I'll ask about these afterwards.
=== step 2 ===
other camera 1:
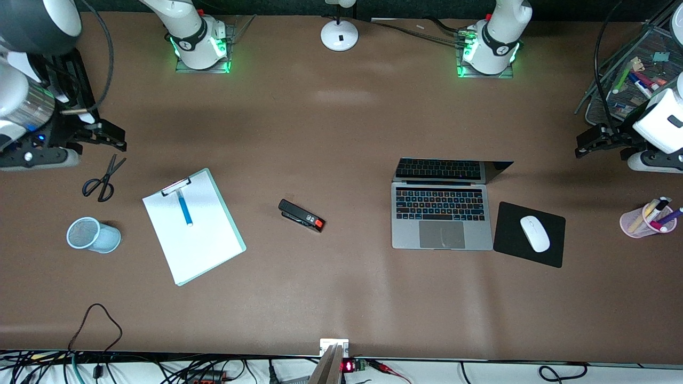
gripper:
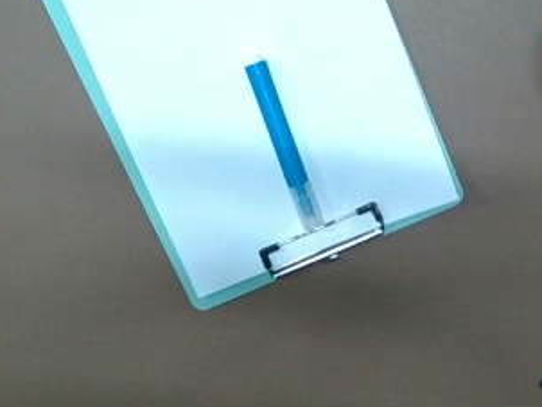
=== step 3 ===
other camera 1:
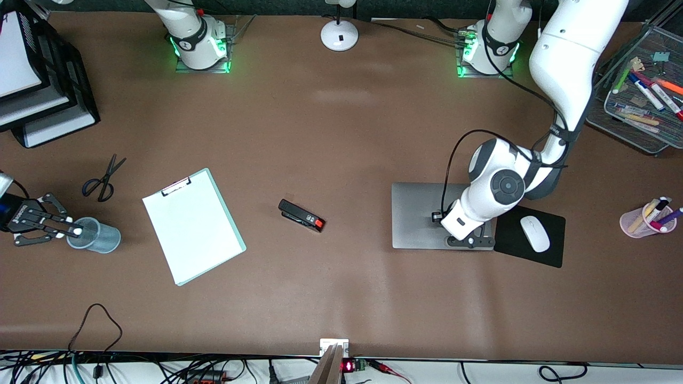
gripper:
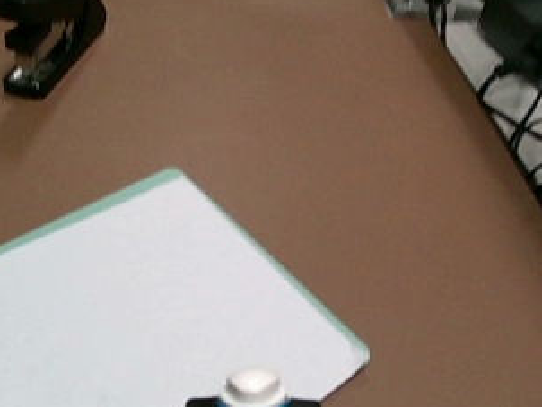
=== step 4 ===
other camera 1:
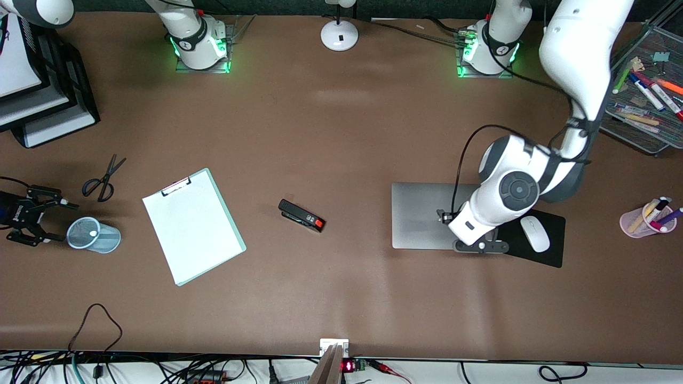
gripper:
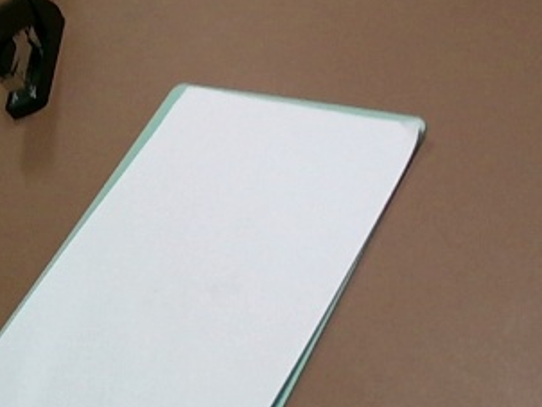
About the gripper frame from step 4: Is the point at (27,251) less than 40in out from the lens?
yes
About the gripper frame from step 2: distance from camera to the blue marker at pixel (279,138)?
19.6in
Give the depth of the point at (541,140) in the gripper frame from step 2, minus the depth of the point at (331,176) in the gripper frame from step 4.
2.8in
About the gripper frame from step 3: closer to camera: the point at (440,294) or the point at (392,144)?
the point at (440,294)
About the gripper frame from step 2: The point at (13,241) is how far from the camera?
21.1in
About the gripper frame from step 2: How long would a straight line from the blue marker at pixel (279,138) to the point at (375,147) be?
2.8in
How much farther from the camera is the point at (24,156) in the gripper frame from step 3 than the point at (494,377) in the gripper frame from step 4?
9.2in
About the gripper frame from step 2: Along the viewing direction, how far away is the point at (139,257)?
21.0in
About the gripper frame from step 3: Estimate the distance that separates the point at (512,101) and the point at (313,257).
11.5in
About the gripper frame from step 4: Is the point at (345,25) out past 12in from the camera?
yes
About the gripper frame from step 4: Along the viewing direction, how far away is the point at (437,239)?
14.6in
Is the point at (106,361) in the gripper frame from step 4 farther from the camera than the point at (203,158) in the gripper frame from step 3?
no
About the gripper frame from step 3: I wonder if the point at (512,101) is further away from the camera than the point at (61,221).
yes
